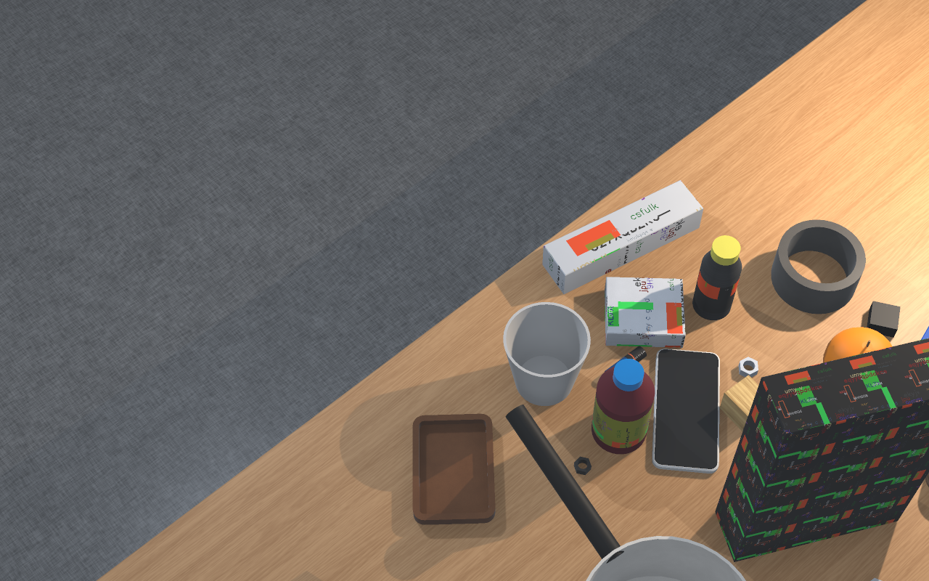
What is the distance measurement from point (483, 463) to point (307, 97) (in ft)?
5.357

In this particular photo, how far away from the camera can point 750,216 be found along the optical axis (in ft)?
5.235

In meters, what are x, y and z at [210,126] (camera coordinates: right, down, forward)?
(-0.538, -0.349, 2.867)

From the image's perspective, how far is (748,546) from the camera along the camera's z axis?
1.336 m

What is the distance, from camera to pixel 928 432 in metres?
1.199

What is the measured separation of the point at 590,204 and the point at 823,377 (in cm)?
160.7

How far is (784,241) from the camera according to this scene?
151.8 centimetres

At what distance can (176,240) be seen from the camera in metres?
2.709

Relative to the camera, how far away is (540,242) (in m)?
2.691

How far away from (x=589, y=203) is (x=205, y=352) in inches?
32.32

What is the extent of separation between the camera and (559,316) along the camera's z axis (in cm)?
144.0

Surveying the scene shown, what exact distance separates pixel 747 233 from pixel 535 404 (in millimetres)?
339

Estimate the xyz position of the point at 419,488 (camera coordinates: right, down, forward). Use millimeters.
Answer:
(-47, 205, 1403)

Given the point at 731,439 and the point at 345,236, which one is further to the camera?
the point at 345,236

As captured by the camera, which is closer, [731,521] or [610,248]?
[731,521]

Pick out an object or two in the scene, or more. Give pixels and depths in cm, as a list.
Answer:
- cup (546, 351): 148.9 cm

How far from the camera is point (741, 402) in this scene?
1424 mm

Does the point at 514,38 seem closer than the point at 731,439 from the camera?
No
